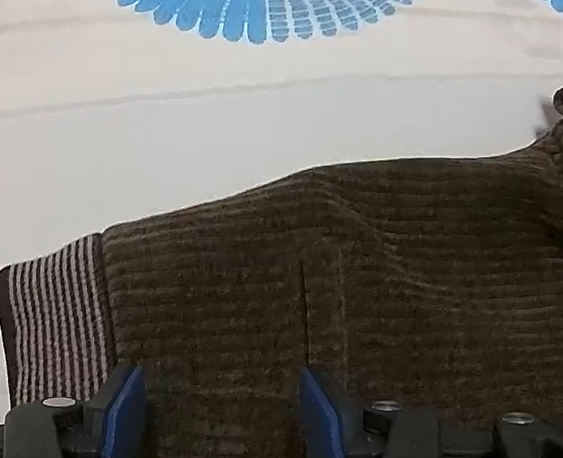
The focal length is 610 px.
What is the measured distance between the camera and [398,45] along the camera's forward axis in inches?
14.17

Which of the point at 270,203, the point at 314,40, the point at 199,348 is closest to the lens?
the point at 199,348

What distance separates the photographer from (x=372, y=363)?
0.729ft

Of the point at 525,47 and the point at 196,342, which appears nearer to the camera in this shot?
the point at 196,342

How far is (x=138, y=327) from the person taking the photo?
19.8 cm

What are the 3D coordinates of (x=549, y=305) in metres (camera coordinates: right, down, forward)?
(0.117, 0.033, 0.245)

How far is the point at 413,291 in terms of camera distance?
24.2 cm

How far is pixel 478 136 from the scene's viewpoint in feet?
1.10

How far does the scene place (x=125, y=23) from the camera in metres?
0.35

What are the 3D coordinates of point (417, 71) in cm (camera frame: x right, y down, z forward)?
(8.3, -9.5, 35.2)

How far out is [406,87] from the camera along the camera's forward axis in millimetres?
346

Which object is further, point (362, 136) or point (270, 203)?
point (362, 136)

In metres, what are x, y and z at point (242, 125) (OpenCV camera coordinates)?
(-0.020, -0.055, 0.321)

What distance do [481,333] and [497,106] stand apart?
0.17m

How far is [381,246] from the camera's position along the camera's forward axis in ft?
0.81

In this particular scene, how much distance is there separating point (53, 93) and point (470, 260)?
0.776ft

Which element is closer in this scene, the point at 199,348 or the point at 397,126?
the point at 199,348

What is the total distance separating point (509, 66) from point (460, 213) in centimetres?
15.6

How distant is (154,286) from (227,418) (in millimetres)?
53

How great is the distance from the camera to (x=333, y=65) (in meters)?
0.35

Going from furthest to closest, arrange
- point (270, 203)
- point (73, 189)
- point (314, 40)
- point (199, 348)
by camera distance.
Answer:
point (314, 40), point (73, 189), point (270, 203), point (199, 348)

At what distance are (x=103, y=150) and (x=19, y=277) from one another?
0.370 ft
